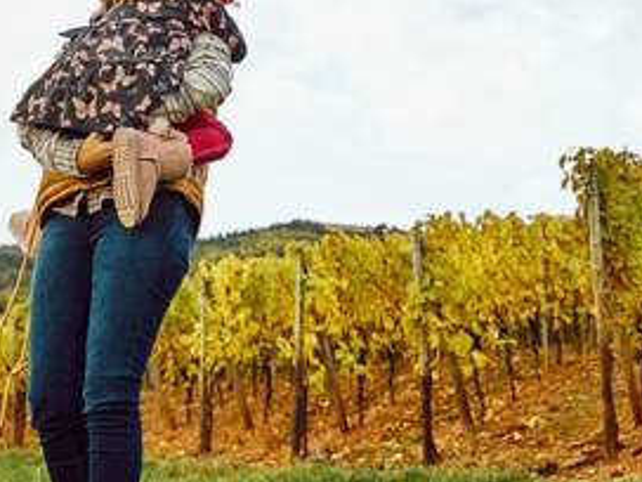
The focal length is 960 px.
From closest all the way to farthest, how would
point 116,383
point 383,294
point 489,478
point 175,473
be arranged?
1. point 116,383
2. point 489,478
3. point 175,473
4. point 383,294

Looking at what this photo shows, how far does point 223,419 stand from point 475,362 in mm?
12837

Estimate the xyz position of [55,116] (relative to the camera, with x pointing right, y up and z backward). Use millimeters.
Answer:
(-749, 358, -2879)

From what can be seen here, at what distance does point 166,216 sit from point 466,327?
1681 cm

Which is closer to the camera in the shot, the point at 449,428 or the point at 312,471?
the point at 312,471

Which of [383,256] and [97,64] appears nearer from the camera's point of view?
[97,64]

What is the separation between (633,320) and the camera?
15.1 m

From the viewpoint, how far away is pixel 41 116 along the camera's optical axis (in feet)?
9.48

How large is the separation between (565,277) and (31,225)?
61.6 feet

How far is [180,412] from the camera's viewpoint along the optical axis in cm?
3236

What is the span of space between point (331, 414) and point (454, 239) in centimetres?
708

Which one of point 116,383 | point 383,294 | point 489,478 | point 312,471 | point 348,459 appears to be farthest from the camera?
point 383,294

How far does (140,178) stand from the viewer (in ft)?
8.63

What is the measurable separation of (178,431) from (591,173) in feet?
60.1

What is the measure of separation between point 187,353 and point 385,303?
940 cm

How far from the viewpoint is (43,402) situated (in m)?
2.87

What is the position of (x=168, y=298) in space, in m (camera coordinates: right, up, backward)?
(-0.43, -0.16, -2.84)

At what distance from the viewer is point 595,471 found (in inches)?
459

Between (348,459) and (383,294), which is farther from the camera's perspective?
(383,294)

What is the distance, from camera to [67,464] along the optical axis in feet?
9.66

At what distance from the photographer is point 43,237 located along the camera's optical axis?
118 inches

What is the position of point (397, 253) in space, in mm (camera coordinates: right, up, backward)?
(1718, -286, -21067)

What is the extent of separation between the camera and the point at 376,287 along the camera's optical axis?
2084 cm
